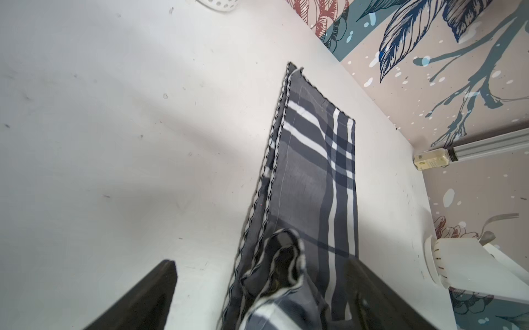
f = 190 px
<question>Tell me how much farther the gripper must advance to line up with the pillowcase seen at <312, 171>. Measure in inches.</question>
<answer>8 inches</answer>
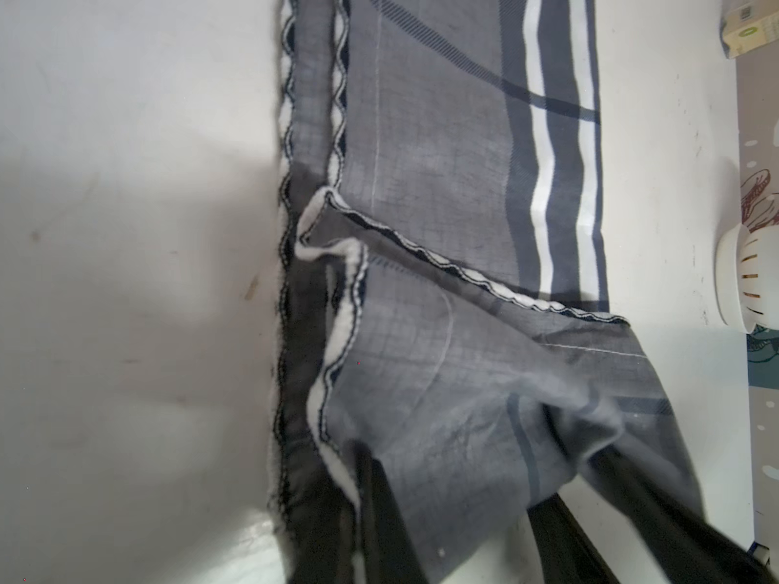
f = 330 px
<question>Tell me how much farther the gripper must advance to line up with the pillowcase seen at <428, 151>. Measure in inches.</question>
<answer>3 inches</answer>
